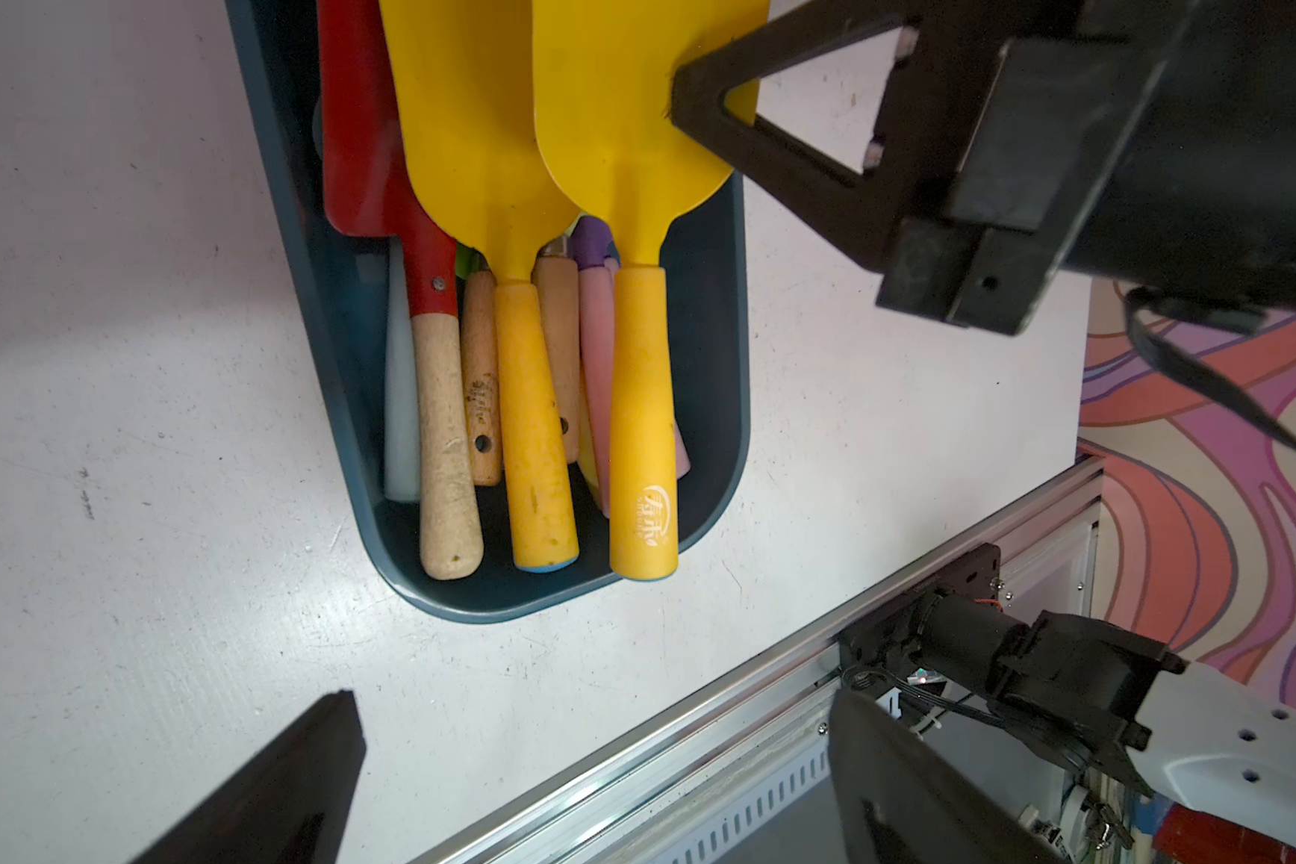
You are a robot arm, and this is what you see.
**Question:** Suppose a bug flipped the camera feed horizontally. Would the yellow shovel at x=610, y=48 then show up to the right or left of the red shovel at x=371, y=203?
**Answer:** Left.

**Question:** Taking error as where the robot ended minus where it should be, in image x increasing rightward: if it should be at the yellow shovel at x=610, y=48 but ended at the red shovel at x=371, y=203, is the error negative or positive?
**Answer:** Negative.

